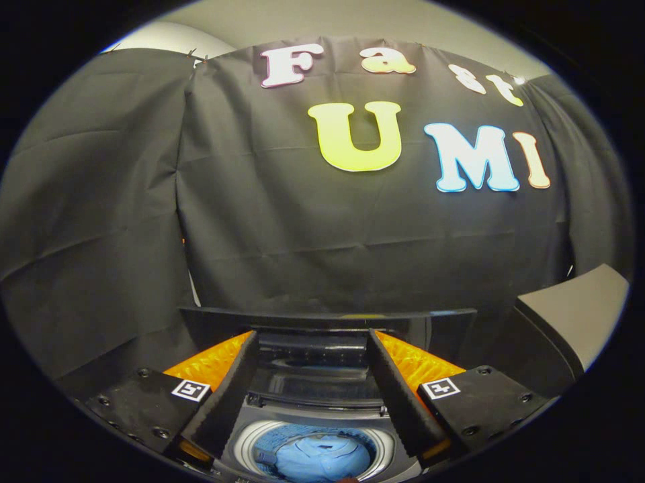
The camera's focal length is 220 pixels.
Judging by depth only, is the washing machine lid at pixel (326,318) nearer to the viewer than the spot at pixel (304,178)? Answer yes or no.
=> Yes
